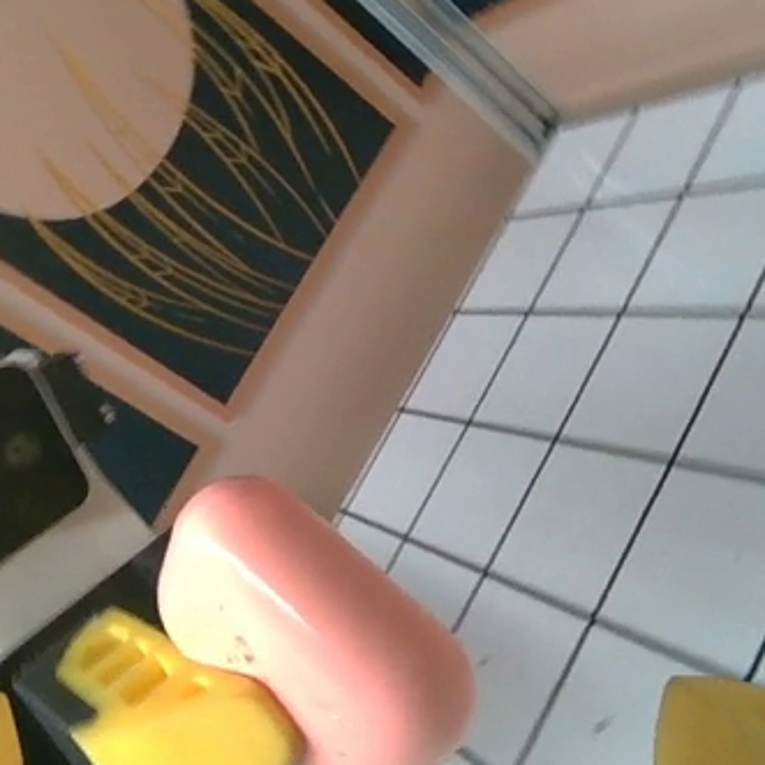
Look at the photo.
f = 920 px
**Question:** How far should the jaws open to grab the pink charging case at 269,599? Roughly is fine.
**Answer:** 3 cm or so.

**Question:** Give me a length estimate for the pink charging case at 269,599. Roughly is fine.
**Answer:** close to 6 cm

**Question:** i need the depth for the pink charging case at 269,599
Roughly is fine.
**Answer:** Its depth is about 14 cm.

